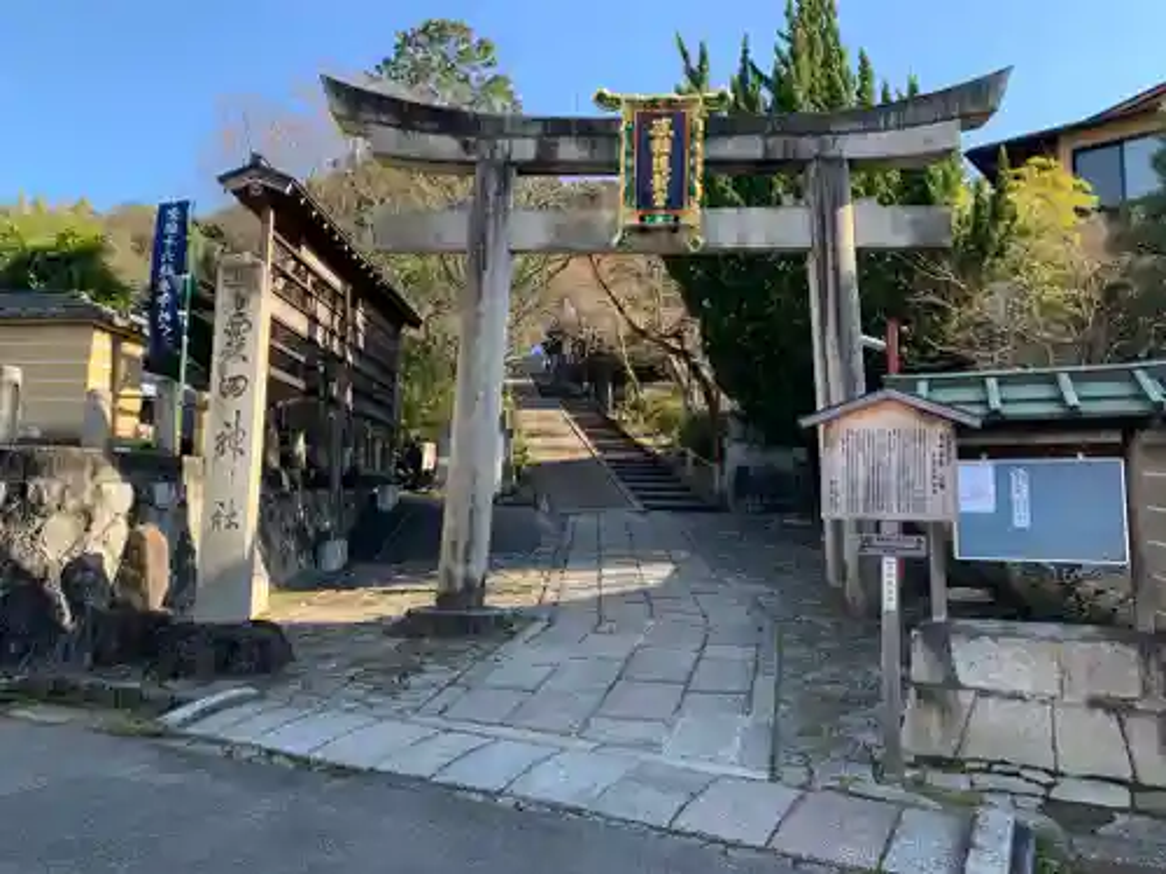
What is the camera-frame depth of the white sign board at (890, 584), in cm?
562.5
